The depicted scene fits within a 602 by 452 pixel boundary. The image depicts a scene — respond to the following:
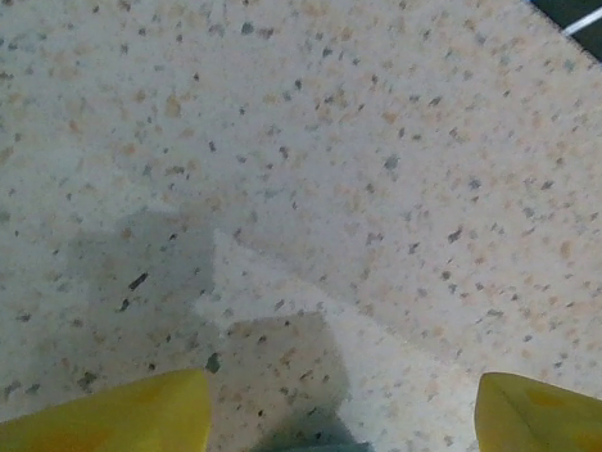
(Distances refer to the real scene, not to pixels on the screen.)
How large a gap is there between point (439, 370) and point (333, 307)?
37 millimetres

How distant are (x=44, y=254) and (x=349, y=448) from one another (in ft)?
0.28

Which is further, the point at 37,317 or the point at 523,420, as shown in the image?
the point at 37,317

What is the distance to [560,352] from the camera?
15.0 cm

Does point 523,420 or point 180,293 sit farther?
point 180,293

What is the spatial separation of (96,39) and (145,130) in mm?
24

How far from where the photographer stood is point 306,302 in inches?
5.09

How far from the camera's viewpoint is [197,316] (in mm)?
122

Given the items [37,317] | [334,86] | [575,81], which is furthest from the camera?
[575,81]

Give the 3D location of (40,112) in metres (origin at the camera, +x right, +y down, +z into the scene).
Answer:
(-0.058, -0.026, 0.115)

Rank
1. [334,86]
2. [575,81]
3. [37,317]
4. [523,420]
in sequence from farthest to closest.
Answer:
[575,81]
[334,86]
[37,317]
[523,420]

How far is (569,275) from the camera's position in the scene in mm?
153

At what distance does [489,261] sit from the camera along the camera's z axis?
0.14 meters

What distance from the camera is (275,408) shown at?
12.6 centimetres

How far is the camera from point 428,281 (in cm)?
13.9

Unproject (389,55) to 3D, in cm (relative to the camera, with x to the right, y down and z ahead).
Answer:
(2.5, -4.8, 14.0)

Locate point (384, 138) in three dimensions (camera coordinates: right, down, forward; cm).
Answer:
(2.3, -2.5, 13.8)

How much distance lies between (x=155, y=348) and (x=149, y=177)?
40 mm

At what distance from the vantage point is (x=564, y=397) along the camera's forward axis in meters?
0.08

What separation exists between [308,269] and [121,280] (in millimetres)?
45

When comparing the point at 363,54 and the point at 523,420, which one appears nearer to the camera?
the point at 523,420

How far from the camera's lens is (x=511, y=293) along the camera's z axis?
0.481 ft
